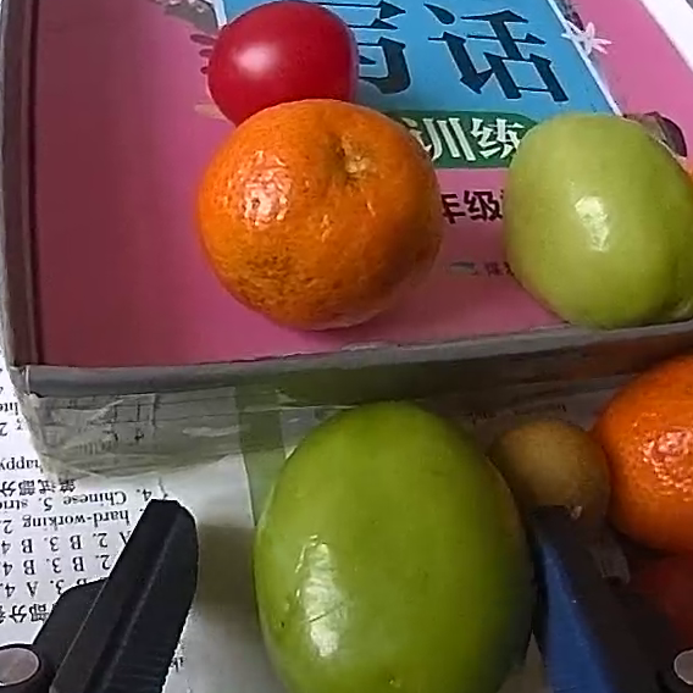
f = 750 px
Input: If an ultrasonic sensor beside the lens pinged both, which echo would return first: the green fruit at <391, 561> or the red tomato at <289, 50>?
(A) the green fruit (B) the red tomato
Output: A
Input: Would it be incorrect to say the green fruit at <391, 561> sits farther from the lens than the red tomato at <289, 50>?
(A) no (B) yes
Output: B
